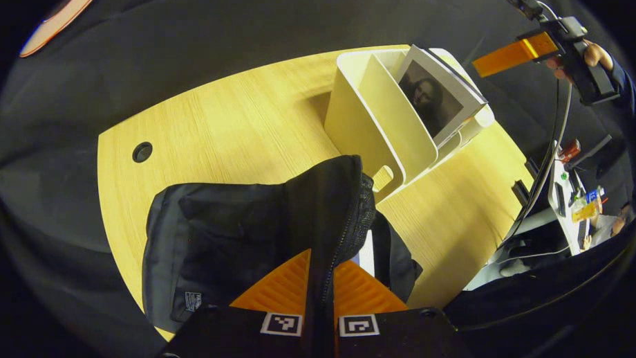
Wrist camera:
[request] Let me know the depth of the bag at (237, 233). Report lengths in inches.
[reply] 11.5 in
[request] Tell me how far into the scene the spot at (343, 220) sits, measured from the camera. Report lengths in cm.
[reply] 13.1 cm
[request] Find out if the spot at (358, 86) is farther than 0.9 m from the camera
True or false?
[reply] false
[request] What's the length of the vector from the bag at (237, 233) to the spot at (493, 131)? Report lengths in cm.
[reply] 74.9 cm
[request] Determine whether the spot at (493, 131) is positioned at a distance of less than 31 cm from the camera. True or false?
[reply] false
